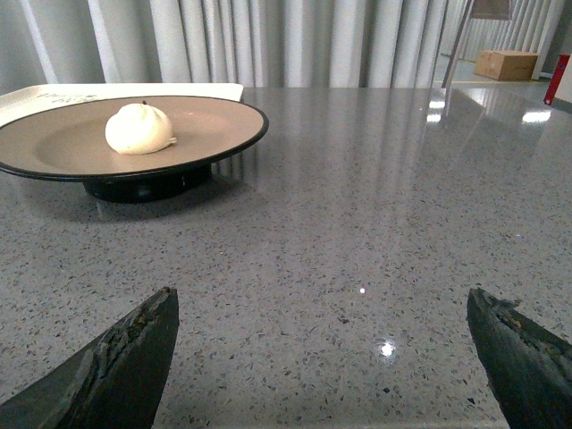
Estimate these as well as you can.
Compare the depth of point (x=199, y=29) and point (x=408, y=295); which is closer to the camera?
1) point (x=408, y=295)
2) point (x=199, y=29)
1)
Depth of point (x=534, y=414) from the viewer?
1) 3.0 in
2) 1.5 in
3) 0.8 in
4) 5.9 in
1)
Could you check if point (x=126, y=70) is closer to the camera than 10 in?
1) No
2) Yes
1)
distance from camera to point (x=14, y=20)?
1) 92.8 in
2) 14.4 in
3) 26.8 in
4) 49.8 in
3)
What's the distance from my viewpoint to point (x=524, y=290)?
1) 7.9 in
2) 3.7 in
1)
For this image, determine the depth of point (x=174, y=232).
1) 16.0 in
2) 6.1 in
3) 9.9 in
3)
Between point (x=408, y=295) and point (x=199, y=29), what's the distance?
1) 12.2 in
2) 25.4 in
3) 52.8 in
2)
